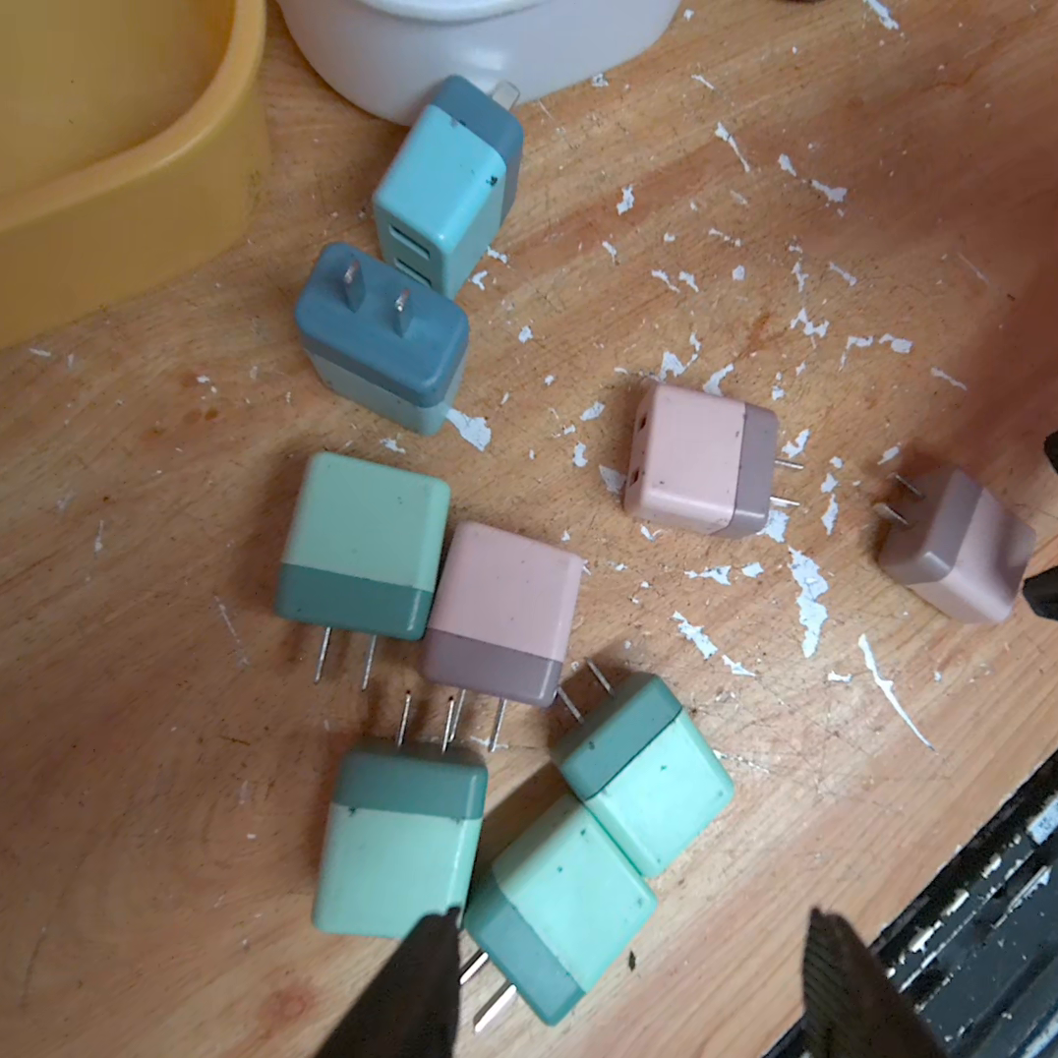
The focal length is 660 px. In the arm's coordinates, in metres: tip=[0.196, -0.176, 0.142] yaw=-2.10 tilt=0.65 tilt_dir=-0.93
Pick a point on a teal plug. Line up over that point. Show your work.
Teal plug: pixel (643, 772)
Where the gripper would land: (513, 785)
Gap right in the image ≈ 0.036 m
Gap up in the image ≈ 0.007 m
Image right, in the arm's axes = (cos(yaw), sin(yaw)) = (cos(-2.10), sin(-2.10)) = (-0.505, -0.863)
Image up, in the arm's axes = (-sin(yaw), cos(yaw)) = (0.863, -0.505)
Move = gap right × image right + gap up × image up = 0.036 × (-0.505, -0.863) + 0.007 × (0.863, -0.505) = (-0.012, -0.035) m
New position = tip + move = (0.196, -0.176) + (-0.012, -0.035) = (0.184, -0.211) m
Length of the move = √((-0.012)² + (-0.035)²) = 0.037 m
Lined up before the move (within 0.02 m)? 0.037 ≥ 0.02, so no
